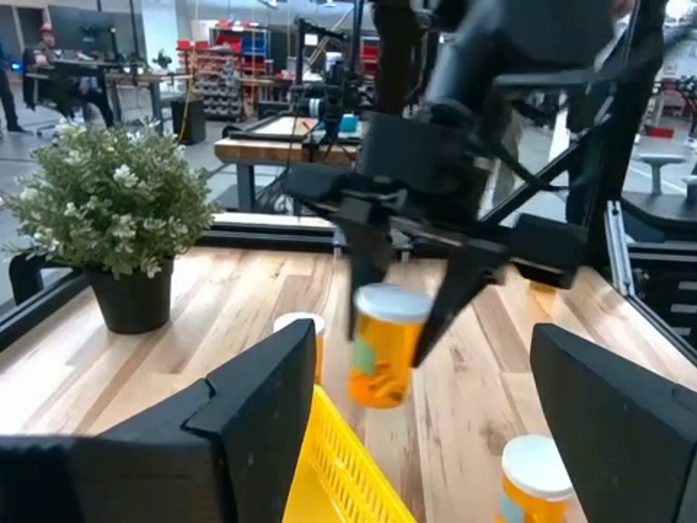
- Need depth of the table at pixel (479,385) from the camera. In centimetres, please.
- around 44.1 cm
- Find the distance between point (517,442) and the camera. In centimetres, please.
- around 28.7 cm
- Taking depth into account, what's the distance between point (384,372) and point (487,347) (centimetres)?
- around 27.4 cm
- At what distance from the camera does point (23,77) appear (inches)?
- around 161.3 in
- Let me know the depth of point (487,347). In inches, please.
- around 19.9 in
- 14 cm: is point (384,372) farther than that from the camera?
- yes
